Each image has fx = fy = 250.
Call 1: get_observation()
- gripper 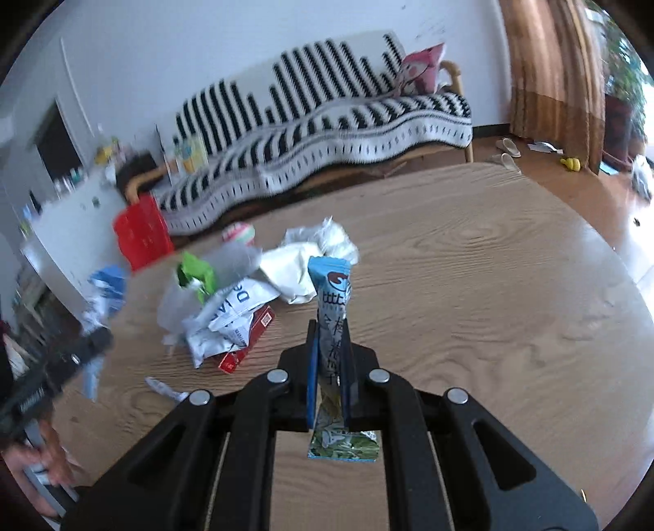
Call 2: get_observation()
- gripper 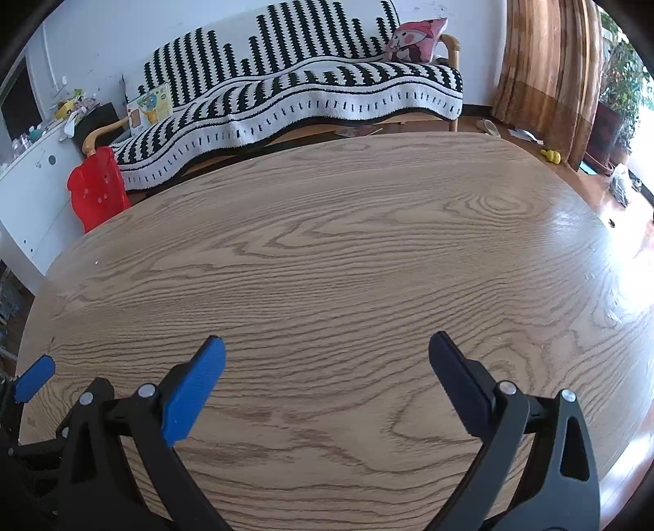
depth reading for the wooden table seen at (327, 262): 220mm.
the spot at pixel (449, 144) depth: 333mm.
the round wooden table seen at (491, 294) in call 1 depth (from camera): 216mm.
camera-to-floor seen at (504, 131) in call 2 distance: 1322mm.
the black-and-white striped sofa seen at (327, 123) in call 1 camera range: 874mm.
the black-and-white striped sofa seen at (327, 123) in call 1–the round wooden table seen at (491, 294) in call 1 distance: 907mm.
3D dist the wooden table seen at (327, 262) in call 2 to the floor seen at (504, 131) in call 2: 1998mm.
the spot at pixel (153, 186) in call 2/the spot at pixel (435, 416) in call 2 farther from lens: The spot at pixel (153, 186) in call 2.
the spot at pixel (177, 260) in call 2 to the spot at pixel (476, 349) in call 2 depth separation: 101mm.
